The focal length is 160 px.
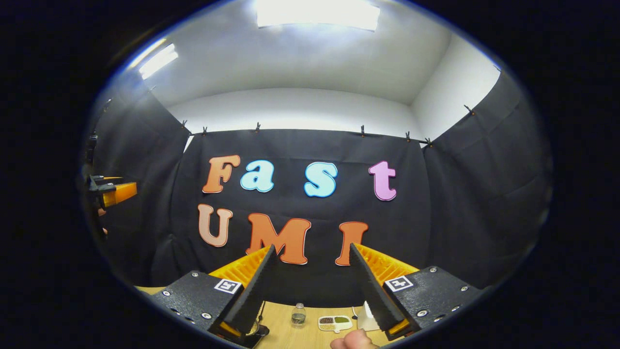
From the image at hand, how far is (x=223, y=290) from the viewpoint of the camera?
5.9cm
